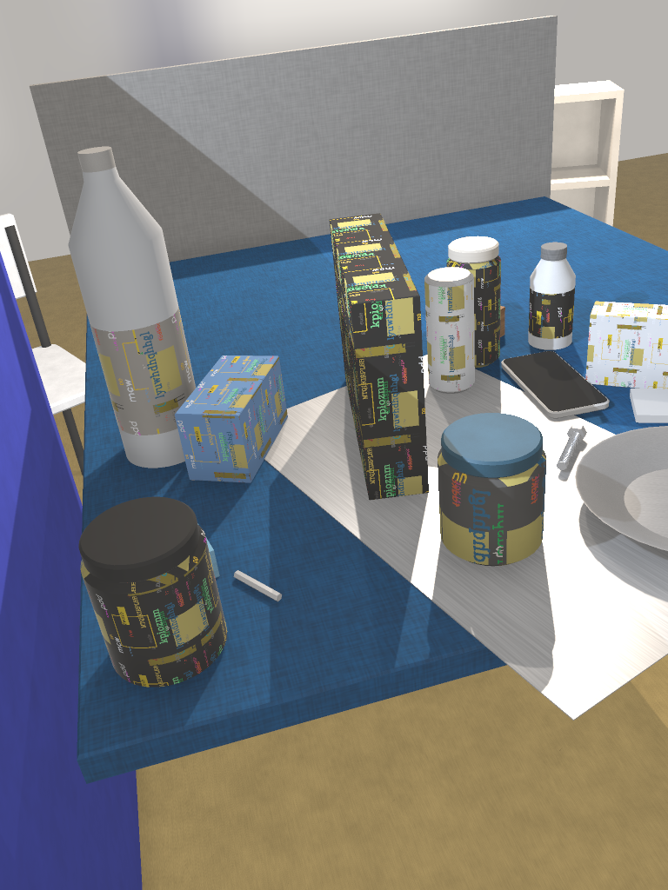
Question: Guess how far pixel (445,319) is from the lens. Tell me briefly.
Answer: The range from the camera to pixel (445,319) is 0.853m.

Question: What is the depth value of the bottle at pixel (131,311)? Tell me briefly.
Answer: The depth of the bottle at pixel (131,311) is 0.742m.

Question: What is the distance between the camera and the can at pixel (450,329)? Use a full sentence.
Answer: The can at pixel (450,329) has a depth from the camera of 0.859m.

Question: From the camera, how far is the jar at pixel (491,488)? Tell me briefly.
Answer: The depth at the jar at pixel (491,488) is 0.598m.

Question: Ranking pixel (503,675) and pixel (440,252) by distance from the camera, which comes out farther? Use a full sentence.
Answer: Between pixel (503,675) and pixel (440,252), the object deeper in the scene is pixel (503,675).

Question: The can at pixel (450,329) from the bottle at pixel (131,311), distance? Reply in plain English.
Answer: Straight-line distance, the can at pixel (450,329) to the bottle at pixel (131,311): 0.336m.

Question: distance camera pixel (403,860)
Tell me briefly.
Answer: The distance from the camera to pixel (403,860) is 1.381m.

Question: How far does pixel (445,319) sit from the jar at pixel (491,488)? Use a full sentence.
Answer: A string stretched from the jar at pixel (491,488) to pixel (445,319) would measure 0.306m.

